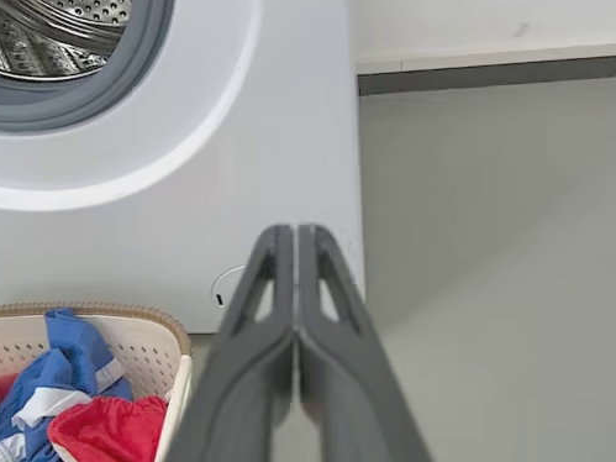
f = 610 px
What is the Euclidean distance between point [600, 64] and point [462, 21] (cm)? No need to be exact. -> 27 cm
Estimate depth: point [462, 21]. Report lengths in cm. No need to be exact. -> 105 cm
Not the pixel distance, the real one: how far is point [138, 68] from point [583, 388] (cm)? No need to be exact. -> 54 cm
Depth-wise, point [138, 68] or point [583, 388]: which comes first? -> point [138, 68]
